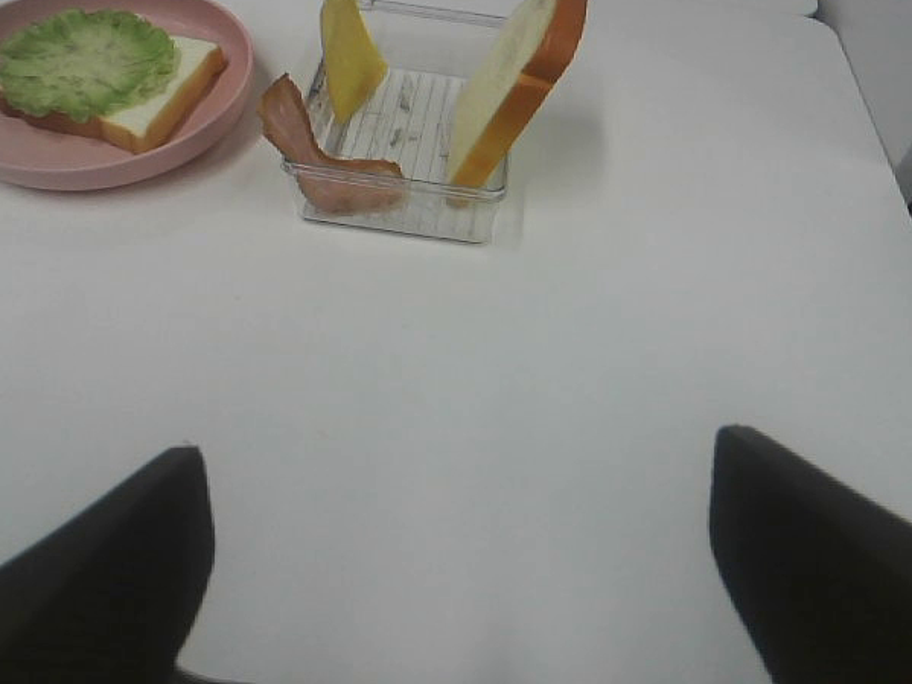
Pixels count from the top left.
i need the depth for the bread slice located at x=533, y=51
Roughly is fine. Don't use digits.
forty-two centimetres
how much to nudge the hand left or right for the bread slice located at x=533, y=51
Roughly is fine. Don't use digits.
five centimetres to the right
